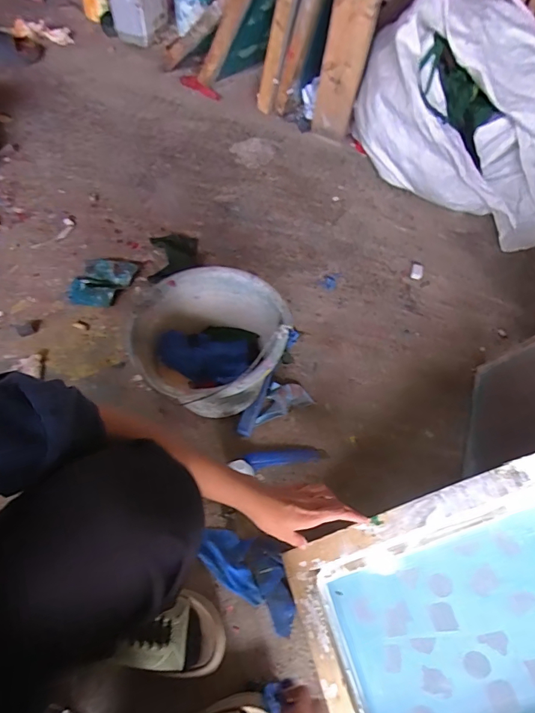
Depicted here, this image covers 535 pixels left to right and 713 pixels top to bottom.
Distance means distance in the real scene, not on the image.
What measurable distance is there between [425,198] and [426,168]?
0.270 feet

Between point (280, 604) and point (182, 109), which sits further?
point (182, 109)

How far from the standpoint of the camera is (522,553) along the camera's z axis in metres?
0.48

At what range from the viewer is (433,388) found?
0.81m

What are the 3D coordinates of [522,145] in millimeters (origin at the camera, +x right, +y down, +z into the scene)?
(627, -508, 1084)

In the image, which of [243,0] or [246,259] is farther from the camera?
[243,0]

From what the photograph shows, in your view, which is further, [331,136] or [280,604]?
[331,136]

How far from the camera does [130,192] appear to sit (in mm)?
1044

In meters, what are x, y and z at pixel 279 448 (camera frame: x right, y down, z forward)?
(0.021, 0.163, 0.710)

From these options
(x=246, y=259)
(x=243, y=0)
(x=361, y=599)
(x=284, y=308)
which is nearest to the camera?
(x=361, y=599)

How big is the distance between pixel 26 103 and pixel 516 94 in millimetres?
1231

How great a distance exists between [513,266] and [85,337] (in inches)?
39.12

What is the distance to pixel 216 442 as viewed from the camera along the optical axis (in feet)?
2.36

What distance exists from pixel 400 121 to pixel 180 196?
557 mm

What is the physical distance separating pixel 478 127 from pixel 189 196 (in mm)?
751

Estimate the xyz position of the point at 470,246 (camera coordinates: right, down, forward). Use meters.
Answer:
(0.504, -0.264, 1.066)

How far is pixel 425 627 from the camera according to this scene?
49.7cm

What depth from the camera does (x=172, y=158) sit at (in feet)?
3.79

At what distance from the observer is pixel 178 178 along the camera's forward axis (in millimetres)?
1105

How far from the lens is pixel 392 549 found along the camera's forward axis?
55.0 cm

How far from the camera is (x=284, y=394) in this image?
76.7 cm

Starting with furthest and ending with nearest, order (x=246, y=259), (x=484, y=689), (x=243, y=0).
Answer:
1. (x=243, y=0)
2. (x=246, y=259)
3. (x=484, y=689)

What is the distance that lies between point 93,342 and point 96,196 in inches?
16.16
